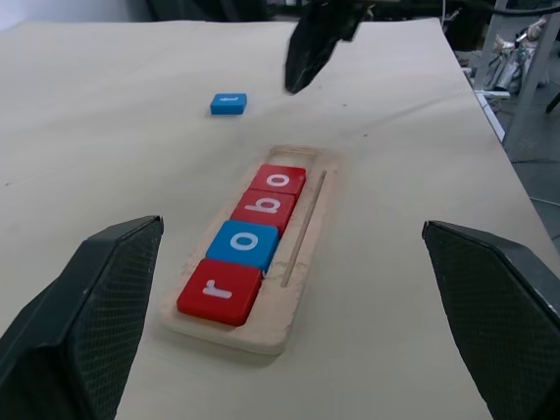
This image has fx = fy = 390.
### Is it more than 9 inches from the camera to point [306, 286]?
no

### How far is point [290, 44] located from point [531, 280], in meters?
0.283 meters

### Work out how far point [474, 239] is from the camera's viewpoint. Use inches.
3.1 inches

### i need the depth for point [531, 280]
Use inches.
2.6 inches

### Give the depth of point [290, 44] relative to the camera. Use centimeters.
30.7 centimeters

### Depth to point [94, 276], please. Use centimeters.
6.3 centimeters

